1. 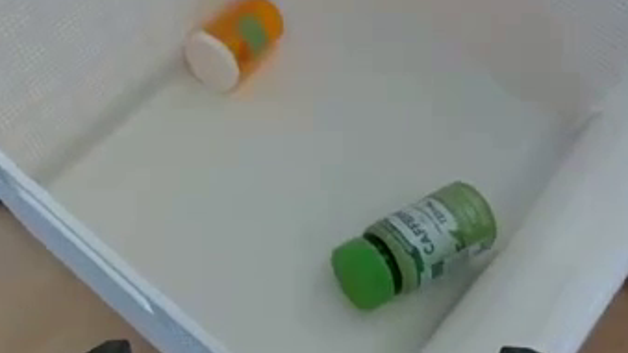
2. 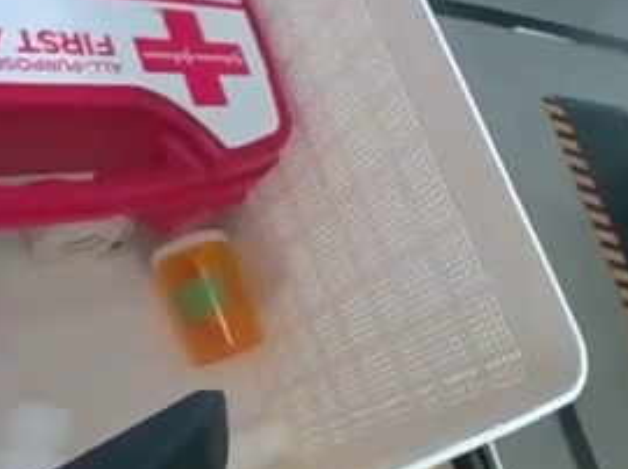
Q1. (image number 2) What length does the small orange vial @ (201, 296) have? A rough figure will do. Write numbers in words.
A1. Six centimetres.

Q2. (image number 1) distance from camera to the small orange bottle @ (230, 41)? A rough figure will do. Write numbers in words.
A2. Forty-three centimetres.

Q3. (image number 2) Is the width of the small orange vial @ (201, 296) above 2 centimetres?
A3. Yes.

